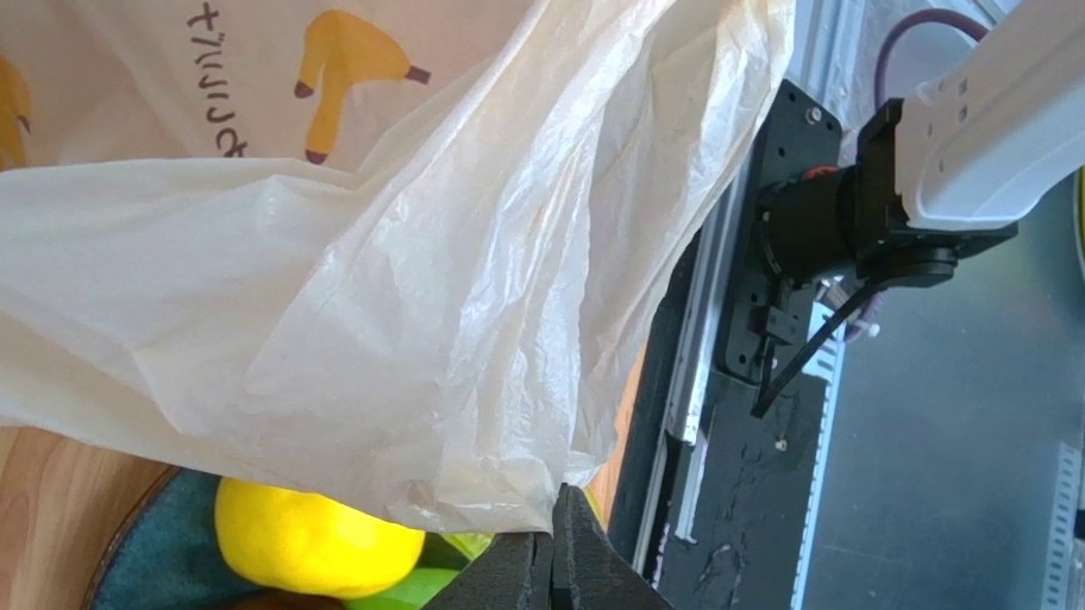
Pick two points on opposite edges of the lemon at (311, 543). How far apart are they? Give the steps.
True size ~ 7.1 cm
Opposite edges: (216, 526), (416, 563)
Size in the image = sqrt((416 - 216)**2 + (563 - 526)**2) = 203 px
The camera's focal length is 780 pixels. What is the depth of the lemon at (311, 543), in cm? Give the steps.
Depth = focal length * true size / size in the image = 780 * 7.1 / 203 = 27.3 cm
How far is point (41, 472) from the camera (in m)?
0.278
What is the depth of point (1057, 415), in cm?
71.3
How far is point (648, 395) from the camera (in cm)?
45.3
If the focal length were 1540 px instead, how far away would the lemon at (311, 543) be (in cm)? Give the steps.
Depth = focal length * true size / size in the image = 1540 * 7.1 / 203 = 53.9 cm
